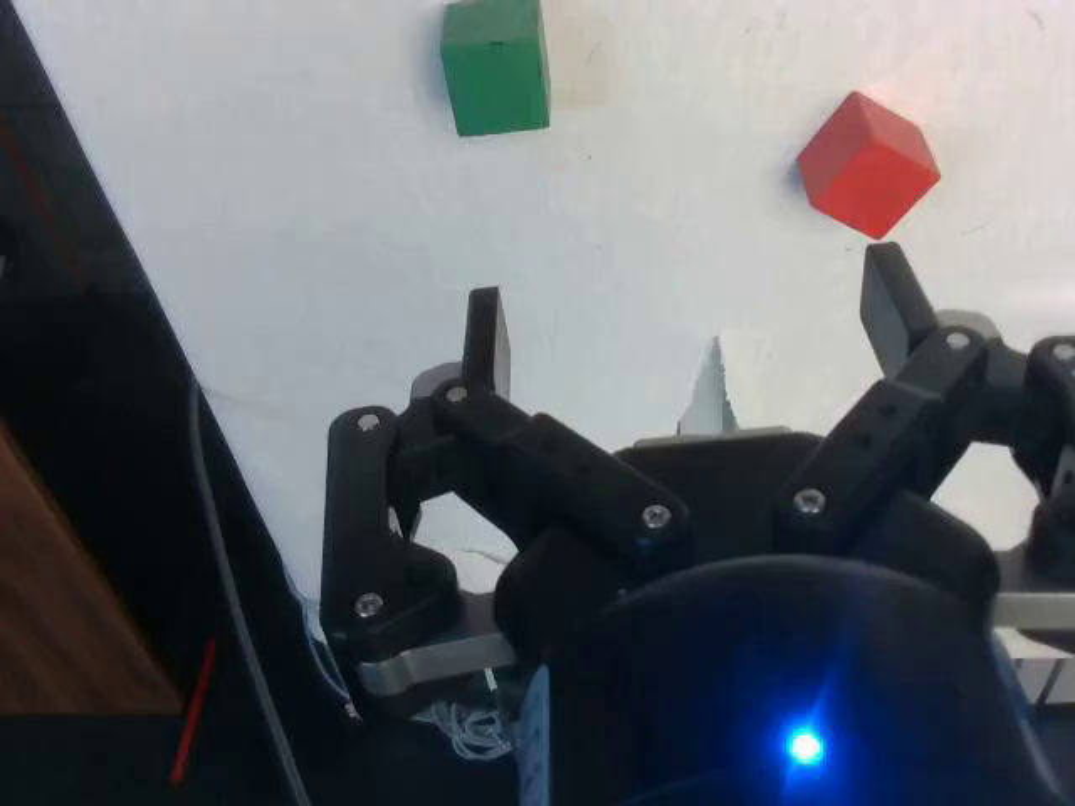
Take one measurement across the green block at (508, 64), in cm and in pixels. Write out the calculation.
Actual size ≈ 5.2 cm
Edges: (443, 71), (547, 60)
Size in the image = √((547 − 443)² + (71 − 60)²) = 105 px
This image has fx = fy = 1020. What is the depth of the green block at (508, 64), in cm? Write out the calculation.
Depth = focal length × actual size ÷ size in the image = 1020 × 5.2 ÷ 105 = 50.5 cm
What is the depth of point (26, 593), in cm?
97.8
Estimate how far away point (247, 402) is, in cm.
75.3
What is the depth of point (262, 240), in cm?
64.7
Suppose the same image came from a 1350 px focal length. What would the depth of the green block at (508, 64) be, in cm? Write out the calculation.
Depth = focal length × actual size ÷ size in the image = 1350 × 5.2 ÷ 105 = 66.9 cm
